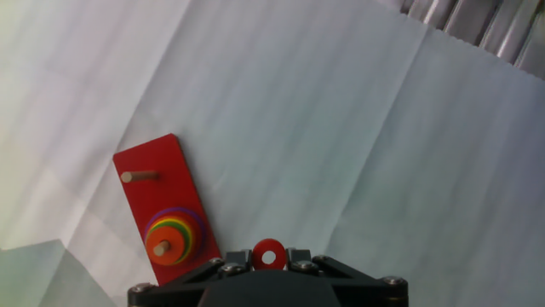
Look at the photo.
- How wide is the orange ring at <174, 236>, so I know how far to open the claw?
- In reality, the orange ring at <174, 236> is 1.1 inches wide.
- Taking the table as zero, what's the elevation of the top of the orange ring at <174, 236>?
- The top of the orange ring at <174, 236> is 2.3 inches above the table.
